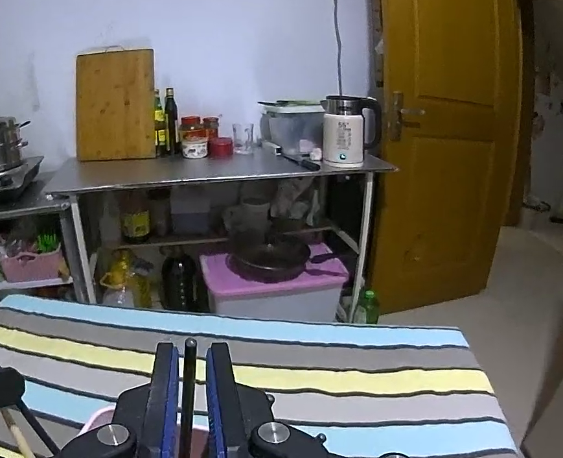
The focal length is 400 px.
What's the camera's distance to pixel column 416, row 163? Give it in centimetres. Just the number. 154.5
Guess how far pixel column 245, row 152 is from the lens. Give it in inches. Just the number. 61.8
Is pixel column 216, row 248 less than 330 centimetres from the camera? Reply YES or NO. YES
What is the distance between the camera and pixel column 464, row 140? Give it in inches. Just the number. 62.9
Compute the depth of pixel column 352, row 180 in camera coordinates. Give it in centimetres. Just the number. 163.1
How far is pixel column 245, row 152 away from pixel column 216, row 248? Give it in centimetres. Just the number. 40.8
